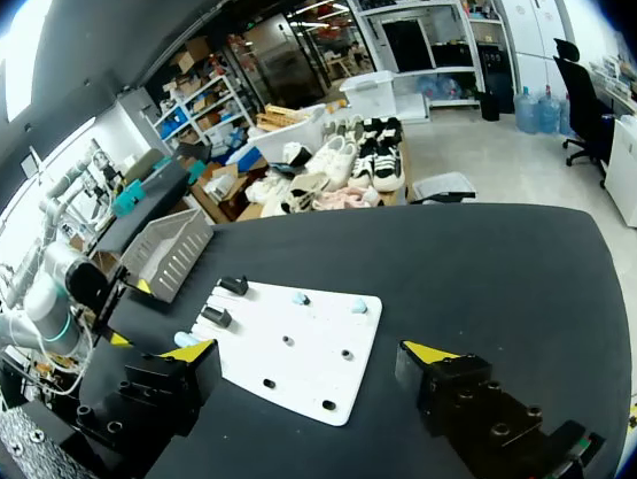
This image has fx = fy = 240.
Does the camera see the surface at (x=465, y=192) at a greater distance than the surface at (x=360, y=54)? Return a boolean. False
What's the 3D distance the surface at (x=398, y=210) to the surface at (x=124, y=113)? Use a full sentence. A string stretched from the surface at (x=398, y=210) to the surface at (x=124, y=113) would measure 562.7 centimeters.
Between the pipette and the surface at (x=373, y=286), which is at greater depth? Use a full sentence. No pipette in view, so I can't say.
